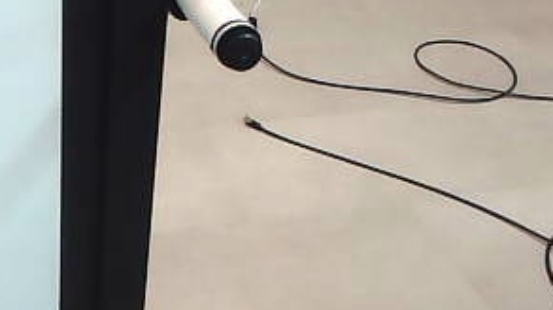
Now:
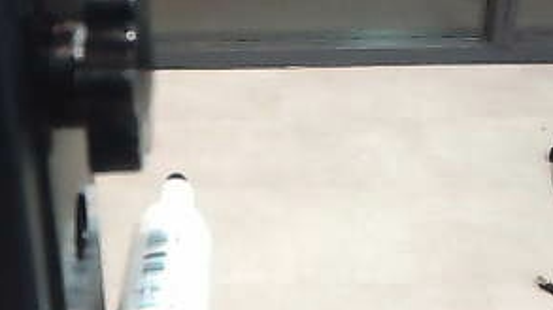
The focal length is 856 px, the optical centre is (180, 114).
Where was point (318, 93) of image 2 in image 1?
out of view
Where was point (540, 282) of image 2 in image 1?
[246, 121]
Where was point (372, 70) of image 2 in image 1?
out of view
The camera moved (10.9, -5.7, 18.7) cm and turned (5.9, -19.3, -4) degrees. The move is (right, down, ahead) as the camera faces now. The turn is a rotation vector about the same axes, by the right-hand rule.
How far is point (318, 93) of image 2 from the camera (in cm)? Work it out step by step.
Match in image 1: out of view, so can't triangulate
Depth by eye ≈ 208.9 cm
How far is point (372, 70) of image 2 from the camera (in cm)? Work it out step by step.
Match in image 1: out of view, so can't triangulate
Depth by eye ≈ 219.2 cm
